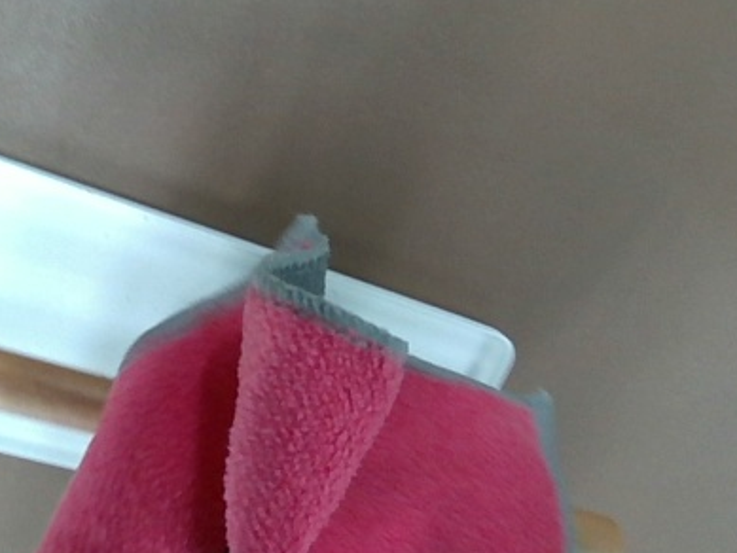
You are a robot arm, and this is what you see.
* **less depth (the cloth at column 323, row 491 vs point column 114, row 38):** The cloth at column 323, row 491
* **point column 599, row 135 depth:** 30.0 cm
* **point column 550, row 57 distance to camera:** 28.4 cm
* **point column 607, row 93 camera range:** 29.5 cm
* **point column 709, row 171 distance from lens:** 31.8 cm
* **3D dist point column 633, row 334 to the cloth at column 323, row 491:** 23.5 cm
* **lens-to-point column 612, row 472 distance:** 35.6 cm
